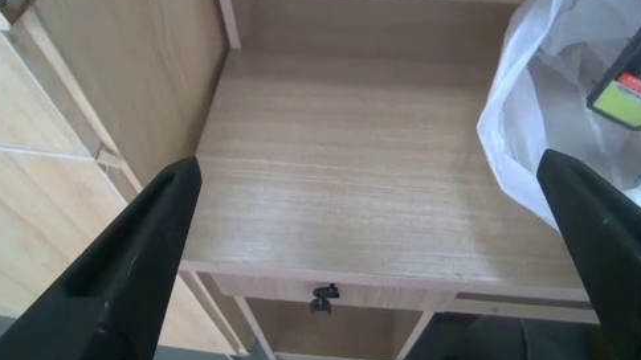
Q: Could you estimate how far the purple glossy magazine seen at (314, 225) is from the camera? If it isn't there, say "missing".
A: missing
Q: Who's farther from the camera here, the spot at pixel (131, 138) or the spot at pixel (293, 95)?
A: The spot at pixel (293, 95).
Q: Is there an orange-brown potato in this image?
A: No.
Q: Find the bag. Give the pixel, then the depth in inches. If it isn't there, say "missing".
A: (566, 113), 21.8 inches
